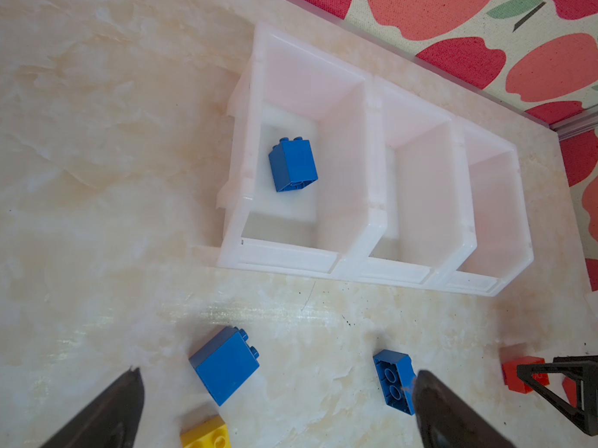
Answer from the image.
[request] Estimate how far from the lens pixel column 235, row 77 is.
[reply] Maybe 0.298 meters.
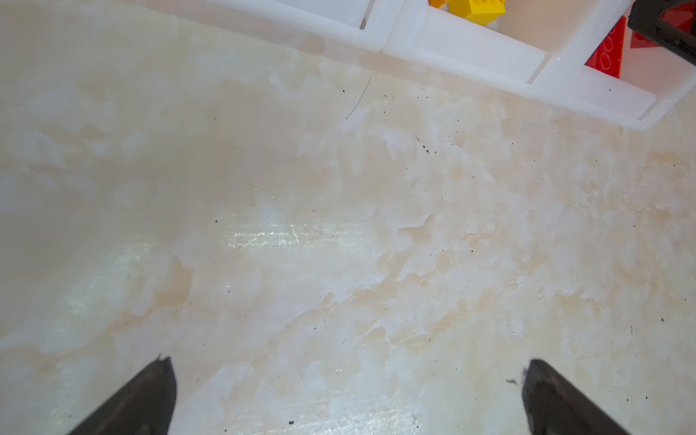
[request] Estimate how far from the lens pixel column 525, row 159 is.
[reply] Maybe 0.269 meters.
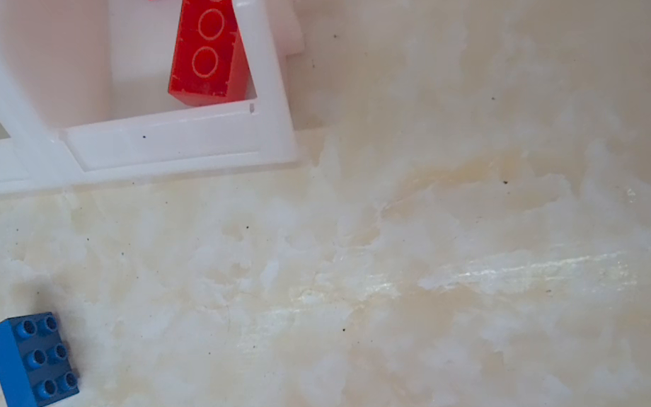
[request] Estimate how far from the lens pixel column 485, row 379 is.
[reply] Maybe 0.211 meters.
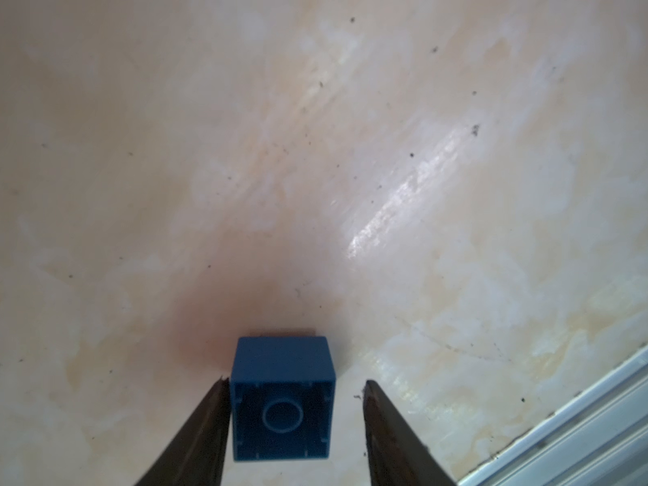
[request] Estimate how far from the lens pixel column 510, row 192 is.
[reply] Maybe 0.100 meters.
